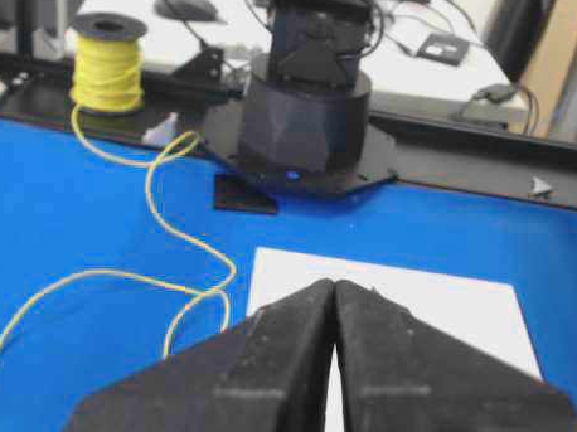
**Question:** 10 cm wide hole, the yellow spool at [110, 62] pass or not
Format: JSON
**Answer:** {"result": true}

**Question:** Measure longest side of the yellow spool at [110, 62]. Report lengths in cm. Round it. Format: JSON
**Answer:** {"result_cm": 10}

